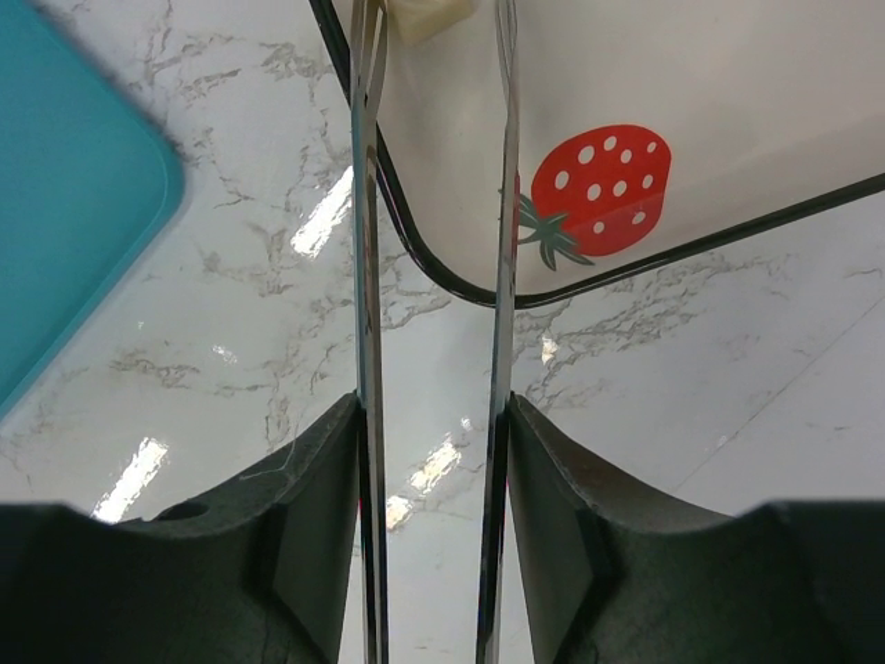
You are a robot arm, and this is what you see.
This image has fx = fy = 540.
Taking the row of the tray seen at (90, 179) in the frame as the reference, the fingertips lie below it.
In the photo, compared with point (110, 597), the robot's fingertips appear higher.
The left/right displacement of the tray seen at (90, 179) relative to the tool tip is 13.7 cm left.
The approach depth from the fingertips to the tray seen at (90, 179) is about 10.6 cm.
